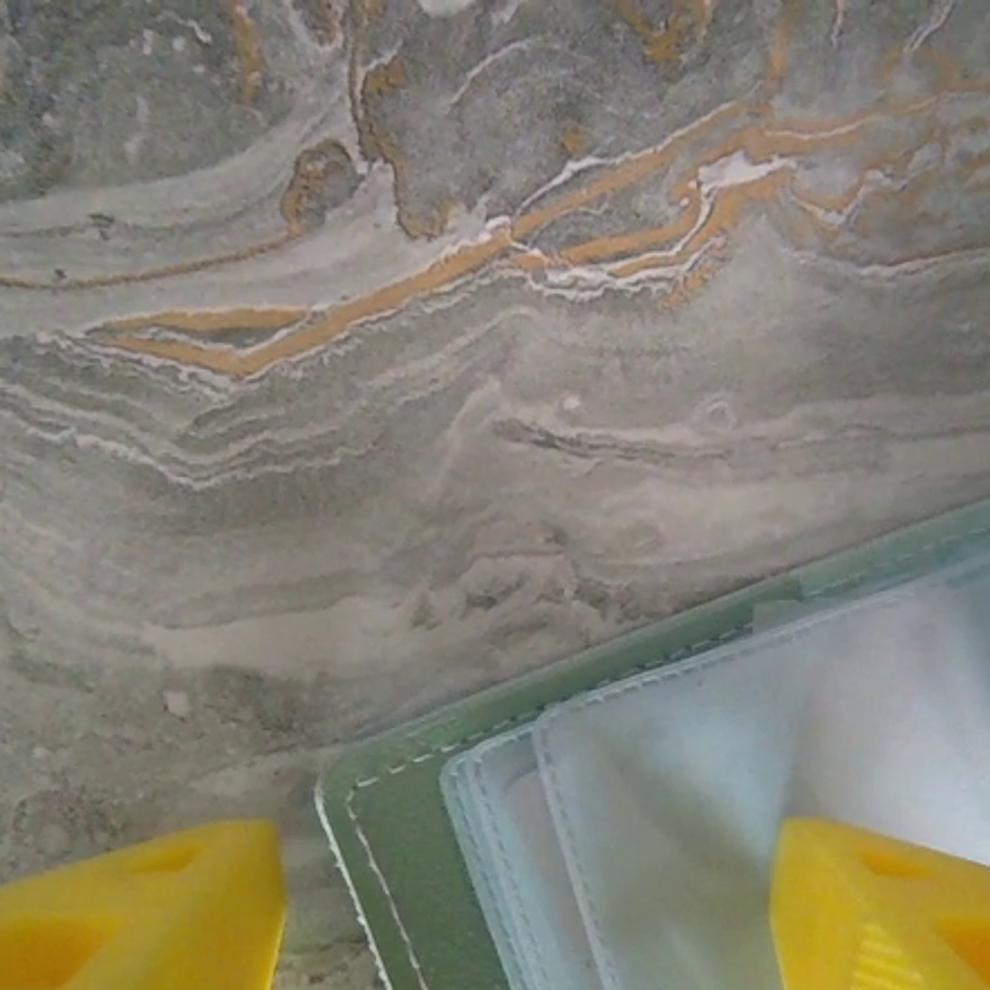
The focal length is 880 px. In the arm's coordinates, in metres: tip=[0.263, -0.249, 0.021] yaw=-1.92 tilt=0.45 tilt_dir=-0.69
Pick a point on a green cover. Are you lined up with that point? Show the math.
Green cover: at (379, 796)
Where the gripper would land: (517, 850)
Offset right in the image ≈ -0.015 m
Offset up in the image ≈ 0.007 m
Image right, in the arm's axes = (cos(yaw), sin(yaw)) = (cos(-1.92), sin(-1.92)) = (-0.342, -0.940)
Image up, in the arm's axes = (-sin(yaw), cos(yaw)) = (0.940, -0.342)
Move = offset right × image right + offset up × image up = -0.015 × (-0.342, -0.940) + 0.007 × (0.940, -0.342) = (0.012, 0.012) m
New position = tip + move = (0.263, -0.249) + (0.012, 0.012) = (0.275, -0.237) m
Length of the move = √(0.012² + 0.012²) = 0.017 m
Lined up (within 0.02 m)? 0.017 < 0.02, so yes
